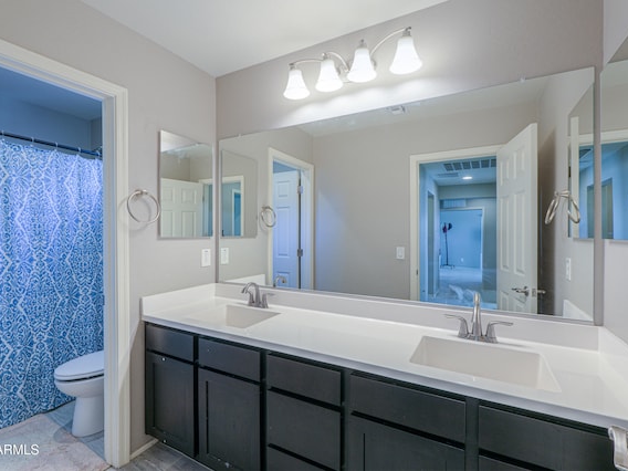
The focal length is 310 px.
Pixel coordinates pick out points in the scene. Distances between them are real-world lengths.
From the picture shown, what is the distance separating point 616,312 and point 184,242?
221 centimetres

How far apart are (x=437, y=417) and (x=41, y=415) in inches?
108

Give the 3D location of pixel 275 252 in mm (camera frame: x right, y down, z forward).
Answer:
(-259, 115, 2082)

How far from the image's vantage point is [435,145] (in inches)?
63.6

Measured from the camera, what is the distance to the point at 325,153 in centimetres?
192

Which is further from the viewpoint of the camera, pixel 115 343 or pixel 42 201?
pixel 42 201

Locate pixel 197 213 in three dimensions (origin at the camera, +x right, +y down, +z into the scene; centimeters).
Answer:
(-82, -15, 216)

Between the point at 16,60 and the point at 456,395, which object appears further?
the point at 16,60

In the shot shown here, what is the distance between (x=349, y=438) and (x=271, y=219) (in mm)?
1345

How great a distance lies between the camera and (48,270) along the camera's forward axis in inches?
89.6

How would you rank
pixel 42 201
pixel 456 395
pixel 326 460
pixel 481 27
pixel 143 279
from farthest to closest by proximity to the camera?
1. pixel 42 201
2. pixel 143 279
3. pixel 481 27
4. pixel 326 460
5. pixel 456 395

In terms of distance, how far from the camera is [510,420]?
3.06 ft

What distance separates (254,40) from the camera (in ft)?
6.05

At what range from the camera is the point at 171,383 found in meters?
1.74

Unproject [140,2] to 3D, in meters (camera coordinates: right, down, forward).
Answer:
(-0.87, -1.17, 1.55)

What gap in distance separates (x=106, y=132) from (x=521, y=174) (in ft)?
6.98

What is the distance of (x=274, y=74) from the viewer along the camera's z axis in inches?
80.5

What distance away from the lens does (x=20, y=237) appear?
2132mm

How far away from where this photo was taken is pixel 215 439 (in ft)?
5.12

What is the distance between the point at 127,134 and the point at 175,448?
1.78 metres

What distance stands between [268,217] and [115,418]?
1455 millimetres

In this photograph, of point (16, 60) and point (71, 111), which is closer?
point (16, 60)

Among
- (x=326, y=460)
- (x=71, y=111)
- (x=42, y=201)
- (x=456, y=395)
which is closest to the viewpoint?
(x=456, y=395)
